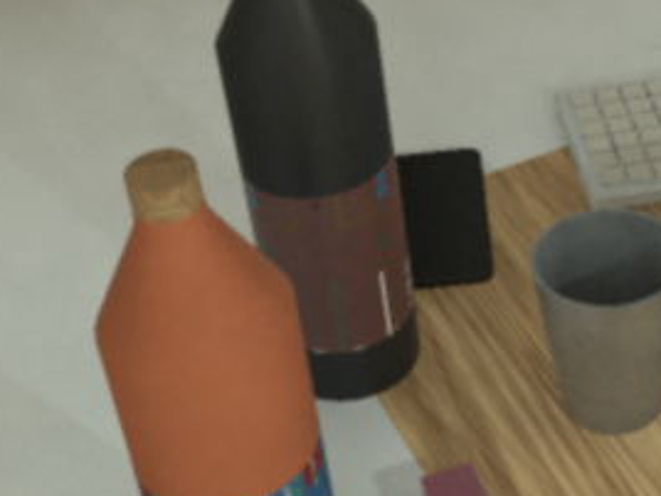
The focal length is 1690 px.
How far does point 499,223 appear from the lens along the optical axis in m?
1.133

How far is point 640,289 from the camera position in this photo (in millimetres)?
975

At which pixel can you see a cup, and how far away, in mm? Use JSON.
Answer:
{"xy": [610, 341], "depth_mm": 909}

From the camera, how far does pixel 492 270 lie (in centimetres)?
108.6

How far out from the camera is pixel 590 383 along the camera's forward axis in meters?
0.940

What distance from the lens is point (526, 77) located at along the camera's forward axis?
1.265 m

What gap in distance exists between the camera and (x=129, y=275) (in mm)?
711

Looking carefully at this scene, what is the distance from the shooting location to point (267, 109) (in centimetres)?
89.2
